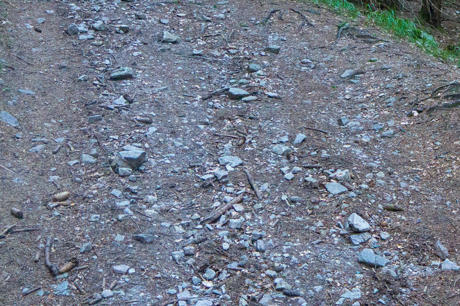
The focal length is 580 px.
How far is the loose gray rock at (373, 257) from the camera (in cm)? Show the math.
Edge pixels: (358, 253), (387, 262)
Real size ≈ 24.0 cm
Size in the image = √((387 - 358)² + (262 - 253)²) = 30 px
Distance from the camera = focal length · real size / size in the image = 580 · 24.0 / 30 = 464.0 cm
